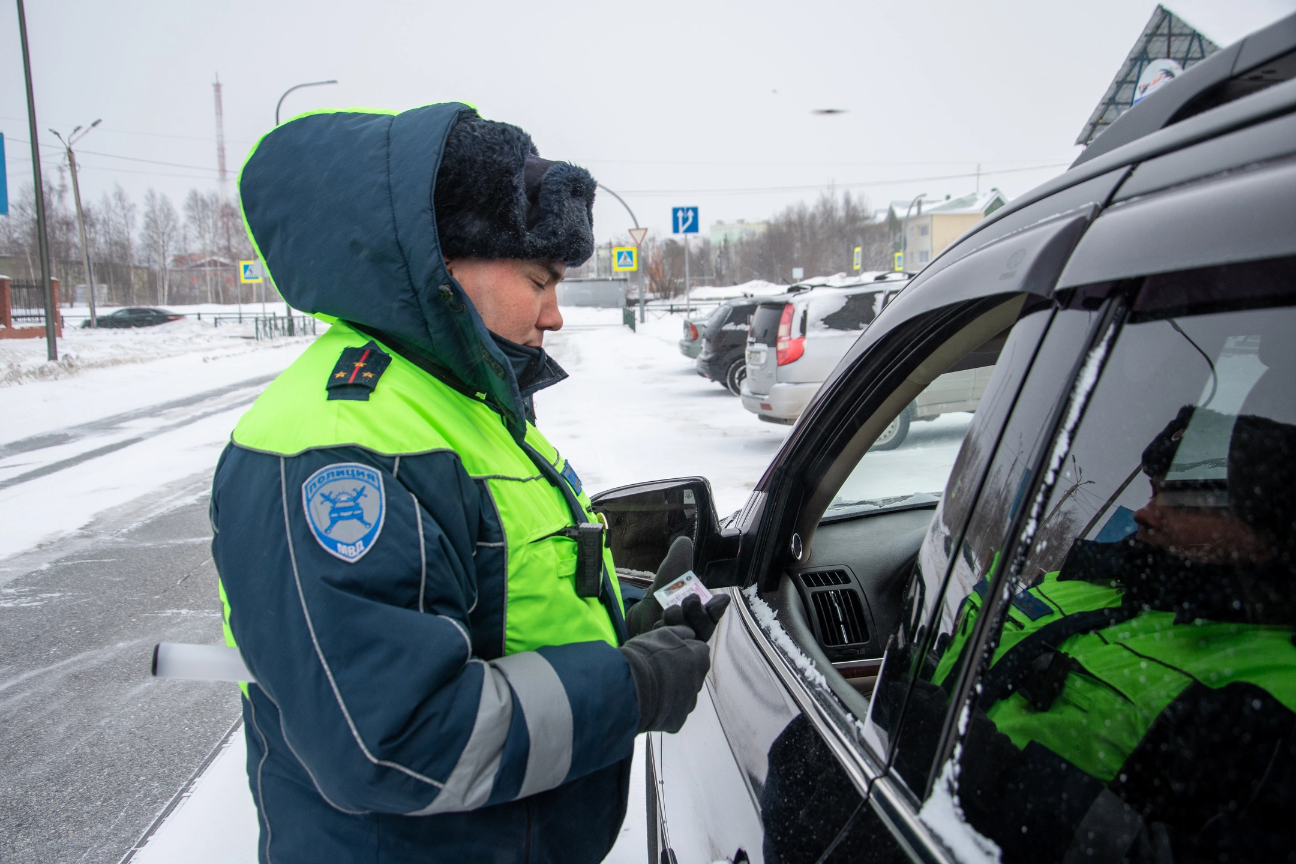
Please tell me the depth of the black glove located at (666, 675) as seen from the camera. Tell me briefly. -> It's about 1.43 m away.
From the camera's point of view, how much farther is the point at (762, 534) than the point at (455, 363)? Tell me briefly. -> By about 0.59 m.
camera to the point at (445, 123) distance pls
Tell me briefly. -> Approximately 1.35 m.
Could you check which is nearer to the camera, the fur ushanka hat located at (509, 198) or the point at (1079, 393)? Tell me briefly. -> Should be the point at (1079, 393).
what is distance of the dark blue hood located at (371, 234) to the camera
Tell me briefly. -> Its depth is about 1.31 m.
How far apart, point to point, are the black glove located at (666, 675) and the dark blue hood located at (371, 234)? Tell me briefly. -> It comes to 0.73 m.
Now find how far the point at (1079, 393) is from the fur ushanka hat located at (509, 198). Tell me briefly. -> I'd say 0.82 m.
